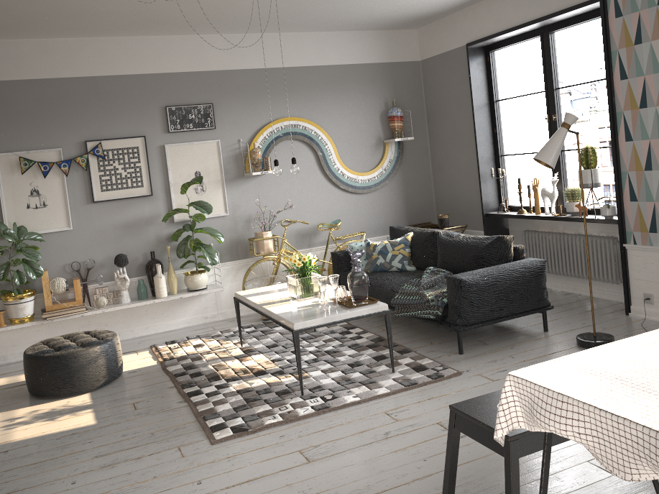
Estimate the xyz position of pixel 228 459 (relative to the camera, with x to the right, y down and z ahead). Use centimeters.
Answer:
(-55, 115, 353)

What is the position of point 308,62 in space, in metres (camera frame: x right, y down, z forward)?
(-0.23, -2.06, 6.98)

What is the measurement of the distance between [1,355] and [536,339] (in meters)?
4.77

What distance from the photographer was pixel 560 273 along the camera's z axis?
6359 millimetres

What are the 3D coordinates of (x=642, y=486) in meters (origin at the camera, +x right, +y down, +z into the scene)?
(1.35, 1.03, 2.87)

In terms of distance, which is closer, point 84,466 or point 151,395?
point 84,466

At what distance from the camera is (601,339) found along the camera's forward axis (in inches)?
184

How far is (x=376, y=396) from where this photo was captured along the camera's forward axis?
13.7ft

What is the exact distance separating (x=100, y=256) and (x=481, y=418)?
4671 mm

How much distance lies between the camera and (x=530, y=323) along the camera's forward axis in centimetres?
544

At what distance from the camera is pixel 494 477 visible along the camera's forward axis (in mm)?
3065

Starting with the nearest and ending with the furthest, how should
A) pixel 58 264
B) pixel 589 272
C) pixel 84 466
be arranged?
pixel 84 466 < pixel 589 272 < pixel 58 264

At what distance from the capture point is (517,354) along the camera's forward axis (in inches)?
185

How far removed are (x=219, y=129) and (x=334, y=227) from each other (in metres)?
1.63

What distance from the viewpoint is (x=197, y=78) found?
21.3 ft

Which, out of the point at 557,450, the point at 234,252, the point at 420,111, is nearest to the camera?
the point at 557,450

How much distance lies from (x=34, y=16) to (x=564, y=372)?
195 inches

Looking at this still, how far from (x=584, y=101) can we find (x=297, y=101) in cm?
4245

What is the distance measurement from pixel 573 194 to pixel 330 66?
2.99 m

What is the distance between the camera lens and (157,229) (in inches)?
254

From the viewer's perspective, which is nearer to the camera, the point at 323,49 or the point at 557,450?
the point at 557,450

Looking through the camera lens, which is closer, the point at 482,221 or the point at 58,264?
the point at 58,264

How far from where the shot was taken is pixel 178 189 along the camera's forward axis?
21.3 feet
